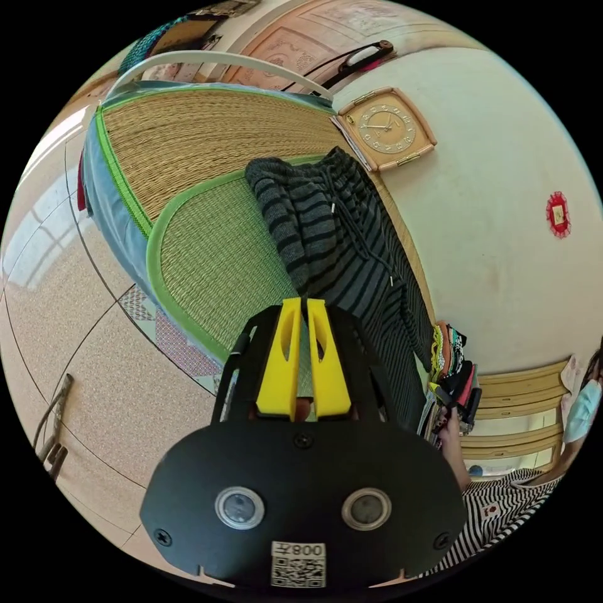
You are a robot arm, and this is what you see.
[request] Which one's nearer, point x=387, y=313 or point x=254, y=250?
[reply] point x=254, y=250
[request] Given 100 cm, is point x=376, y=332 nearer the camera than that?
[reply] yes
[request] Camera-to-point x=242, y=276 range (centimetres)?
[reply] 25.0 cm
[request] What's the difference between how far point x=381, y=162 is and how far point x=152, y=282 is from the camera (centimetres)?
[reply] 43.2 cm
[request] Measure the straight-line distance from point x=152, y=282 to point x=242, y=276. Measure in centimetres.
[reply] 12.7 cm
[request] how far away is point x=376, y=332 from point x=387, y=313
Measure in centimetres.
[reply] 8.3 cm
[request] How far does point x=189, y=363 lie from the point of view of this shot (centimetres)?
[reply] 73.3 cm
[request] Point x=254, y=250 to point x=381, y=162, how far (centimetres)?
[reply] 78.4 cm
